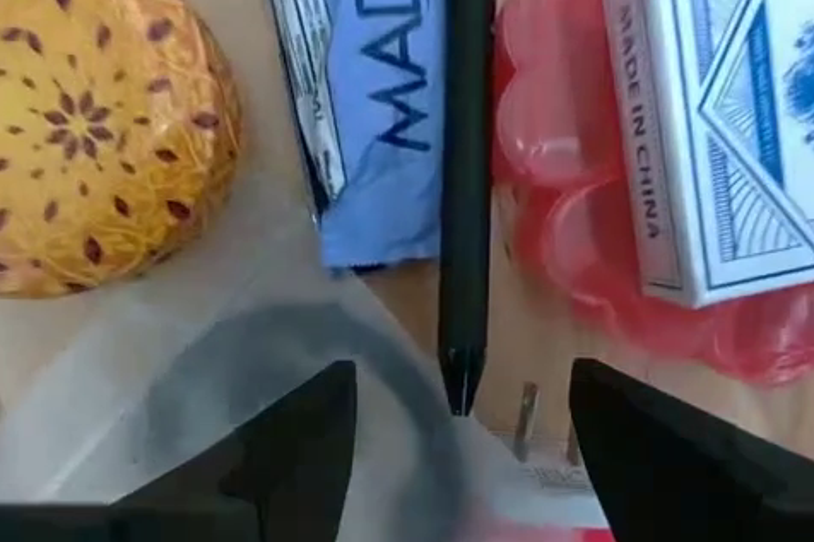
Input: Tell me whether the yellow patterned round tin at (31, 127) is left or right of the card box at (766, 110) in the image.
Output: left
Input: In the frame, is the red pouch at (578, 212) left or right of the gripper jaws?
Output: right
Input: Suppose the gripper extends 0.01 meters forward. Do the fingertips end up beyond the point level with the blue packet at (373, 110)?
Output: nope
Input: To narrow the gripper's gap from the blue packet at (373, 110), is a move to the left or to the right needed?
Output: left
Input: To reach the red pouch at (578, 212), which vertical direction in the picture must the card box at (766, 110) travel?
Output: down
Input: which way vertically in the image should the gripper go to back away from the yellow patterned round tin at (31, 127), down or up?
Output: down
